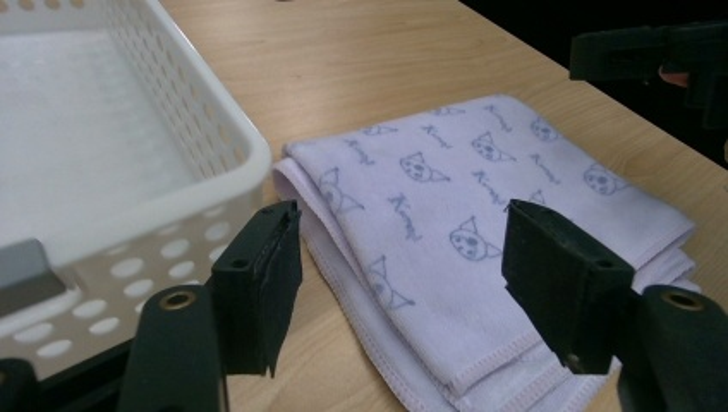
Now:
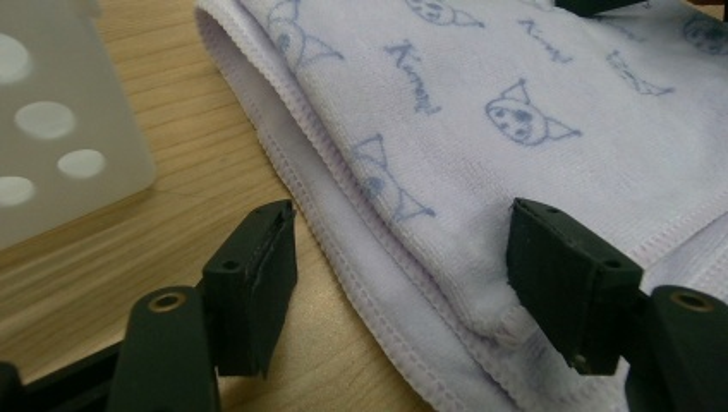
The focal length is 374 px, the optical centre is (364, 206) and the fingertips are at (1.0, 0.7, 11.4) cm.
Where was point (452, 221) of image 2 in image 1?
[425, 307]
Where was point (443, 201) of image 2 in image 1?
[421, 295]
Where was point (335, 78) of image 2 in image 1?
[359, 221]
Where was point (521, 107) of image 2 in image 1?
[471, 235]
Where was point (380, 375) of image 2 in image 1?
[387, 402]
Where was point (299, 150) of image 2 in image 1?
[336, 260]
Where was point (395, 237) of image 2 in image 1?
[390, 319]
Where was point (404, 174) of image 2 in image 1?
[398, 279]
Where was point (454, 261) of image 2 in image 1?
[425, 333]
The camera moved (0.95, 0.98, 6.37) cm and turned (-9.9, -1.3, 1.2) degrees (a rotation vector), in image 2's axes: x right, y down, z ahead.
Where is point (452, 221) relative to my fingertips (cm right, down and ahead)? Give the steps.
In image 1: (425, 307)
Lens distortion: small, but the shift is too small to rely on once the turn is undone
Estimated depth ~ 8.8 cm
Right of the camera = (x - centre x) * depth / focal length = (452 - 364) * 8.8 / 374 = 2.1 cm
Down from the camera = (y - centre y) * depth / focal length = (221 - 206) * 8.8 / 374 = 0.4 cm
Offset = (right, down, depth) - fingertips = (2.1, 0.4, 8.8) - (1.0, 0.7, 11.4) = (1.1, -0.3, -2.6) cm
Is that point where the fingertips would close? maybe
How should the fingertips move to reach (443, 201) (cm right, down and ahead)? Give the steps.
In image 1: (421, 295)
Lens distortion: small
Without the rotation = (421, 295) rotated by (9.9, 1.3, -1.2) degrees = (429, 228)
Parallax in y = 228 - 201 = 27 px
Pixels from centre = 228 - 206 = 22 px
Depth = (focal length * move down - pixels from centre * move ahead) / parallax = (374 * 0.98 - 22 * 6.37) / 27 = (366.52 - 140.14) / 27 = 226.38 / 27 = 8.4 cm
Right of the camera = (x - centre x) * depth / focal length = (443 - 364) * 8.4 / 374 = 1.8 cm
Down from the camera = (y - centre y) * depth / focal length = (201 - 206) * 8.4 / 374 = -0.1 cm
Offset = (right, down, depth) - fingertips = (1.8, -0.1, 8.4) - (1.0, 0.7, 11.4) = (0.8, -0.8, -3.0) cm
Is that point where the fingertips would close? maybe
